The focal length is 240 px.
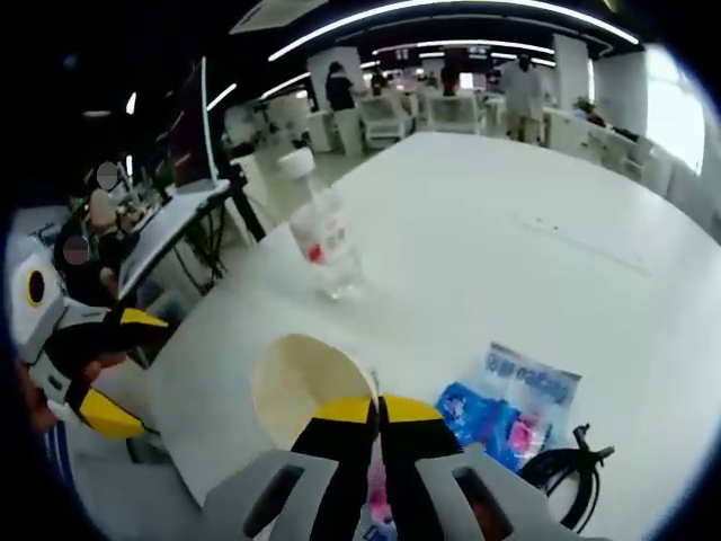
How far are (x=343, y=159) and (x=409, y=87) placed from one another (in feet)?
4.678

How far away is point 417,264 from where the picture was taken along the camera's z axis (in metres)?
0.312

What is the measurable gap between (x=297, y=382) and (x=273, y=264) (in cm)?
30.7

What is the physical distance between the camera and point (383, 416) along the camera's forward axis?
0.086 meters

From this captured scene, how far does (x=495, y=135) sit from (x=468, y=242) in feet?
9.371

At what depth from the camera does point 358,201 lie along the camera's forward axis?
18.58 inches

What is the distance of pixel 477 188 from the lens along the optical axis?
0.428 m

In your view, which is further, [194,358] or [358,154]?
[358,154]

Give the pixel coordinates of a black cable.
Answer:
[562, 468]

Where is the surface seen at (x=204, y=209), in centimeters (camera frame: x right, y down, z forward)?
(-26.1, -11.5, 29.7)

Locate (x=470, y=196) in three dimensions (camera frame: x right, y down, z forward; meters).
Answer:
(0.190, -0.163, 0.409)

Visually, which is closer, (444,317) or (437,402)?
(437,402)

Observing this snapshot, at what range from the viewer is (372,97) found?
195.4 cm

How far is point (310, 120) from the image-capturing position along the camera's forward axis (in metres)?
3.036

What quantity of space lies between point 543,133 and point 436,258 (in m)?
2.889

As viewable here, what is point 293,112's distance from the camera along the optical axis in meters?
3.520

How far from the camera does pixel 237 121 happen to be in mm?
3381

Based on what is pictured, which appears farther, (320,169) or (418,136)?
(320,169)
